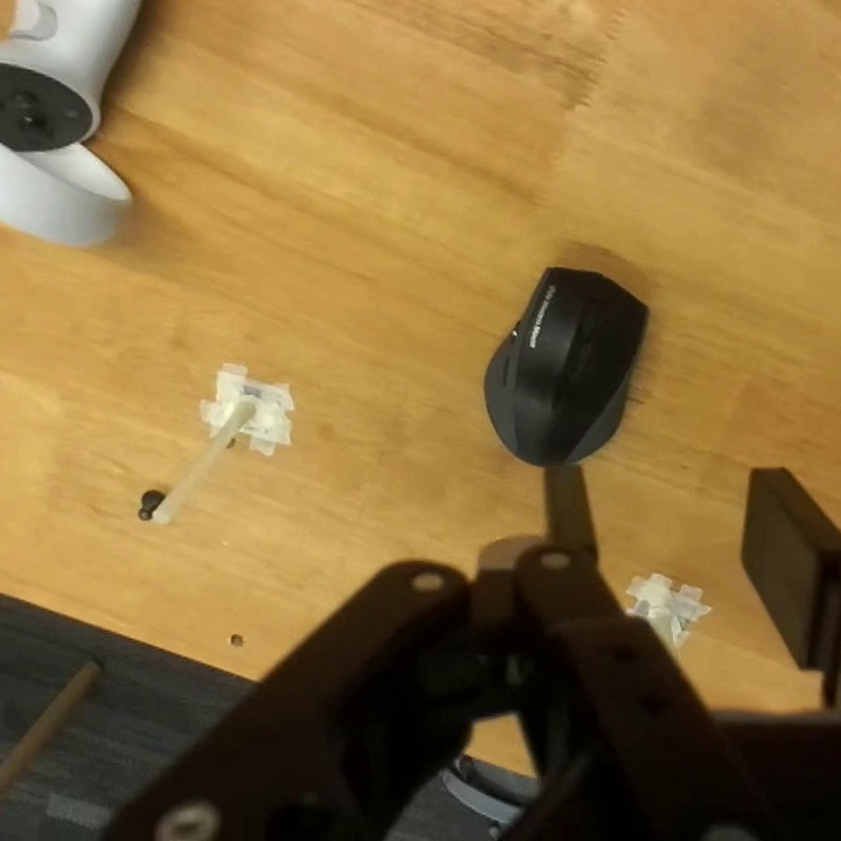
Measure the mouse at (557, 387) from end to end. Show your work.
Actual size ~ 9.6 cm
Opposite edges: (516, 455), (619, 286)
Size in the image = sqrt((619 - 516)**2 + (455 - 286)**2) = 198 px
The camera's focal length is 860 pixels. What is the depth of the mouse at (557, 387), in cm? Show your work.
Depth = focal length * actual size / size in the image = 860 * 9.6 / 198 = 41.7 cm
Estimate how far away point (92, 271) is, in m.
0.43
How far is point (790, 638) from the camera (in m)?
0.15
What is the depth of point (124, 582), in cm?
49.9
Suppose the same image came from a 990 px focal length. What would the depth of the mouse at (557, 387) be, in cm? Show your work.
Depth = focal length * actual size / size in the image = 990 * 9.6 / 198 = 48.0 cm
